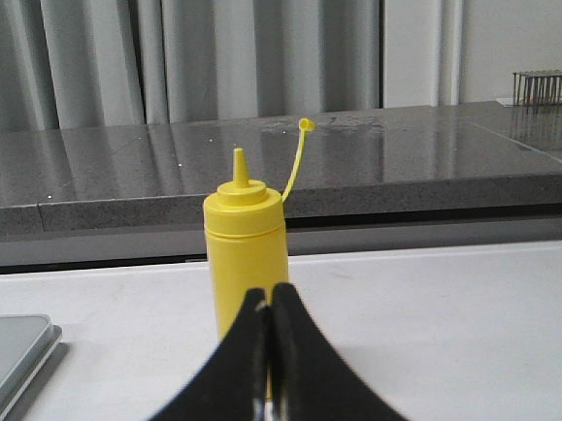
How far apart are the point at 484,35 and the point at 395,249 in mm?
748

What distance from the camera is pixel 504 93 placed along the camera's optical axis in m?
1.183

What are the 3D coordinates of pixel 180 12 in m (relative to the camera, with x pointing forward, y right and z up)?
(1.126, -0.241, 0.474)

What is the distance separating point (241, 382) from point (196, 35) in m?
1.205

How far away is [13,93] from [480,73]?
1.174 meters

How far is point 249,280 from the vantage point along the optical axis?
353mm

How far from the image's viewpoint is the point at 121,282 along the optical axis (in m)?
0.607

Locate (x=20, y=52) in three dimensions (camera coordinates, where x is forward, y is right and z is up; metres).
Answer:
(1.161, -0.642, 0.389)

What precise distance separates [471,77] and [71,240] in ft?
3.219

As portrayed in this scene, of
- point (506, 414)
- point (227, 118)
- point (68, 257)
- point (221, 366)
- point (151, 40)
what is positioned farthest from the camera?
point (227, 118)

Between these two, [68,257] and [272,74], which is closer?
[68,257]

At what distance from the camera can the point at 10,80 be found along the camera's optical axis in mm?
1201

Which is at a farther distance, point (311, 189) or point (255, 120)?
point (255, 120)

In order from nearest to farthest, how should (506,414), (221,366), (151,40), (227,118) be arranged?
(221,366), (506,414), (151,40), (227,118)

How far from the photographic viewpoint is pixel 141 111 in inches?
47.67

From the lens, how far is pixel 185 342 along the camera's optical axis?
18.98 inches

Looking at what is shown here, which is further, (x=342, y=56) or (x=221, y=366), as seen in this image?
(x=342, y=56)

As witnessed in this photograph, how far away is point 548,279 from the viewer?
0.547 metres

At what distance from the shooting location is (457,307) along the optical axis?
50.5 centimetres

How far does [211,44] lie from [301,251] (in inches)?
29.54

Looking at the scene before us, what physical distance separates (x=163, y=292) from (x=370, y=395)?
533 millimetres

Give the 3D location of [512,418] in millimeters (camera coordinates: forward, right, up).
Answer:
(363, 170, -152)

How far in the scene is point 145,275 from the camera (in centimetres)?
62.1
